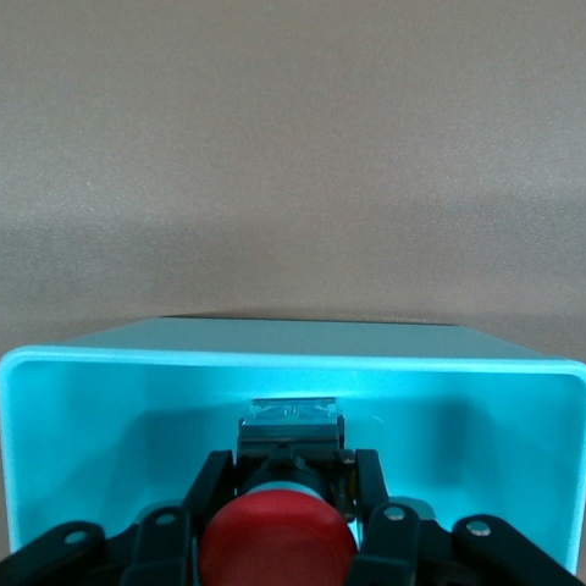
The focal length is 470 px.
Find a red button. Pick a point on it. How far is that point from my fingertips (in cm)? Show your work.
Where the fingertips would meet: pixel (293, 477), depth ≈ 16.4 cm
Red button: pixel (272, 537), depth ≈ 10.6 cm
Forward = object depth − fingertip depth = 10.6 − 16.4 = -5.8 cm
Right of the fingertips ≈ -0.1 cm
Down from the fingertips ≈ -0.8 cm
Total distance = √(forward² + right² + down²) = √((-5.8)² + (-0.1)² + (-0.8)²) = 5.9 cm
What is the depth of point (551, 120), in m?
0.172
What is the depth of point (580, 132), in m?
0.173
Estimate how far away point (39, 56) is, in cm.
16.3
